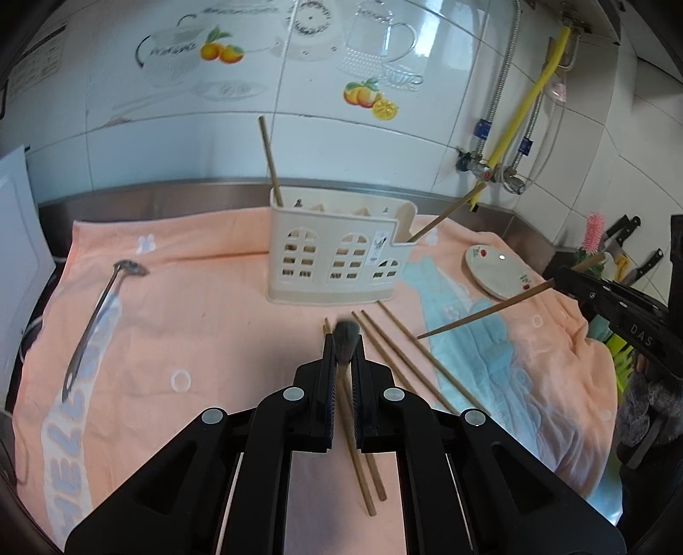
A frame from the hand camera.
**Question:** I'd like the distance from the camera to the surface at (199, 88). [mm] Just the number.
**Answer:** 260

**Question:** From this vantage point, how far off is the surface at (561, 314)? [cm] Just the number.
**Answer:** 43.3

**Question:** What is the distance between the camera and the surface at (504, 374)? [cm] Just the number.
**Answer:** 32.9

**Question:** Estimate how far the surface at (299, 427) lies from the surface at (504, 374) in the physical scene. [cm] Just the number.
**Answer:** 38.3

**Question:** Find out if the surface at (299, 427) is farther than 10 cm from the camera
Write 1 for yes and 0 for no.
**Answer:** 0

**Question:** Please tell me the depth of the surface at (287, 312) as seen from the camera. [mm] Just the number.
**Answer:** 343

